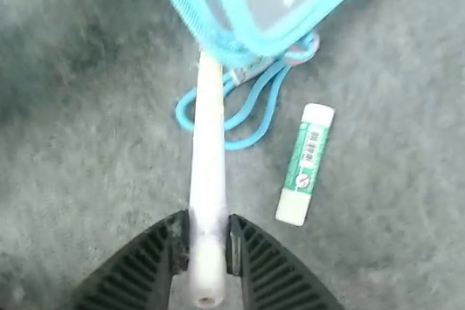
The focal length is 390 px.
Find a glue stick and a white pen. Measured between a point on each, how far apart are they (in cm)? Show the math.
Glue stick: at (303, 164), depth ≈ 26.5 cm
White pen: at (208, 164), depth ≈ 15.4 cm
Gap in the image plane ≈ 5.7 cm
Depth gap = 26.5 - 15.4 = 11.1 cm
Total distance = √(gap in the image plane² + depth gap²) = √(5.7² + 11.1²) = 12.5 cm
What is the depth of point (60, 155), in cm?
25.1
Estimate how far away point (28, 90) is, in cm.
24.5
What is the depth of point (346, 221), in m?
0.287
